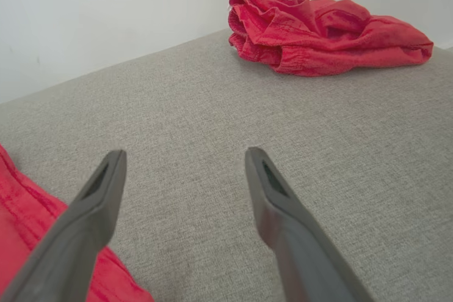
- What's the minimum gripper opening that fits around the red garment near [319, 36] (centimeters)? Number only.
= 6.8
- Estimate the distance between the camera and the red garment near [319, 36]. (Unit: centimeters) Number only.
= 26.7
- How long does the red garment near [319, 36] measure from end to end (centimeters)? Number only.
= 19.1
